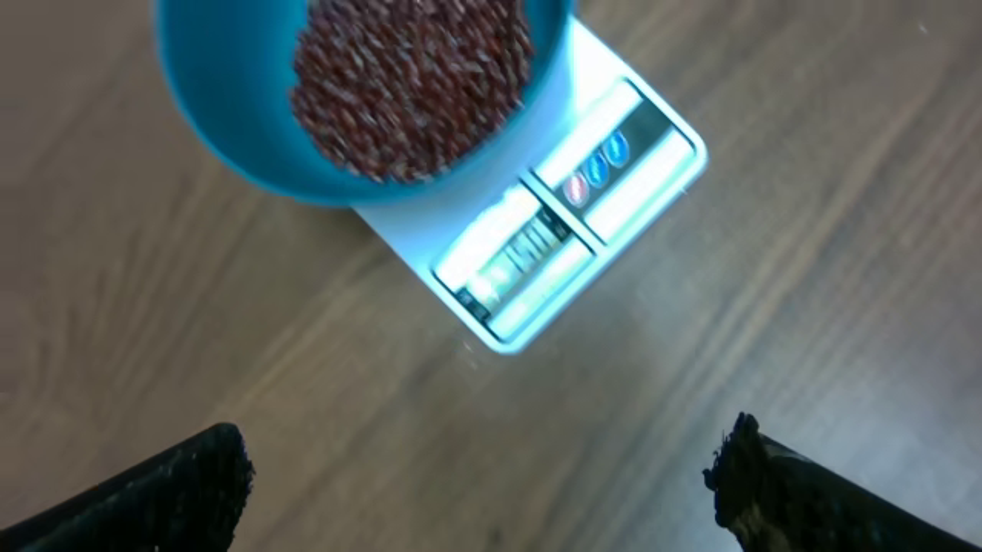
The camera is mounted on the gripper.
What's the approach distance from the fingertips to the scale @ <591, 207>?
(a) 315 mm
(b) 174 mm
b

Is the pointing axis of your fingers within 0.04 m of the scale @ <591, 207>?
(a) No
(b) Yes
a

